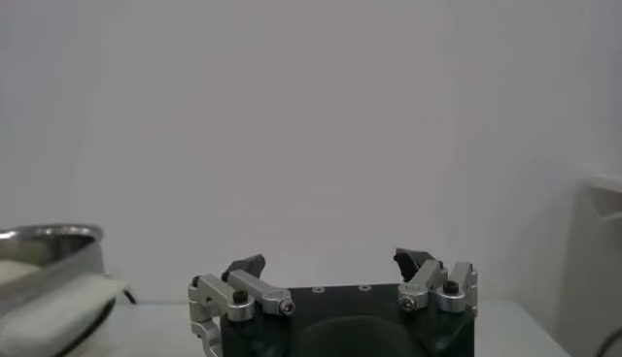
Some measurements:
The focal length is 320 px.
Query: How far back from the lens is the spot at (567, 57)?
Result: 46.5 centimetres.
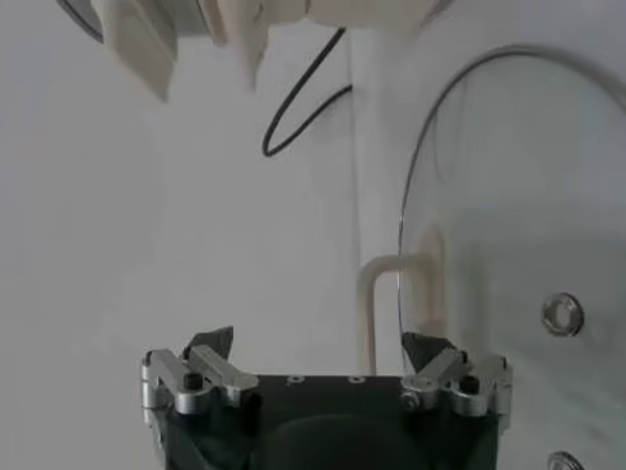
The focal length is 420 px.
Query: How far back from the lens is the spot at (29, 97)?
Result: 52.9 centimetres.
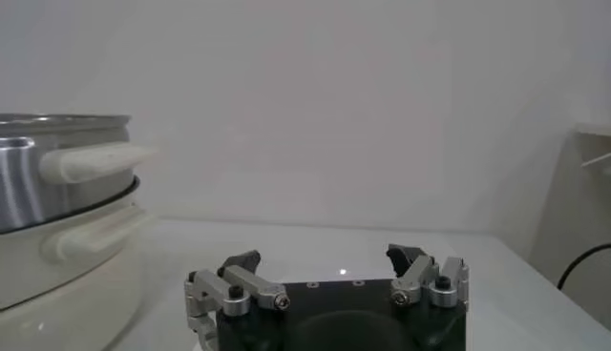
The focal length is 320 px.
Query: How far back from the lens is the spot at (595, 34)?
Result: 48.3 centimetres.
